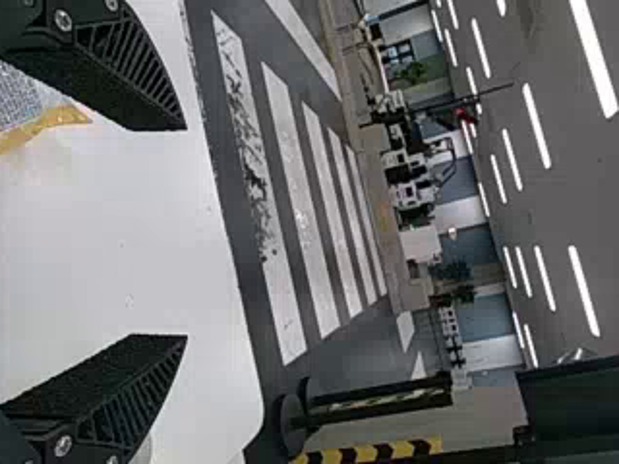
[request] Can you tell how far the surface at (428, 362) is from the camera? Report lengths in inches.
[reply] 361.6in
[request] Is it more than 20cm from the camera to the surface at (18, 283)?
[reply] Yes
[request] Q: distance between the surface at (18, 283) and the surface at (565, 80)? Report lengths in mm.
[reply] 5413mm
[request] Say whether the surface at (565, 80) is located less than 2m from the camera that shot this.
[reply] No
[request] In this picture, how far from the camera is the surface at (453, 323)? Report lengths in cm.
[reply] 1443.4cm
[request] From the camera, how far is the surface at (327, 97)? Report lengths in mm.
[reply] 5667mm
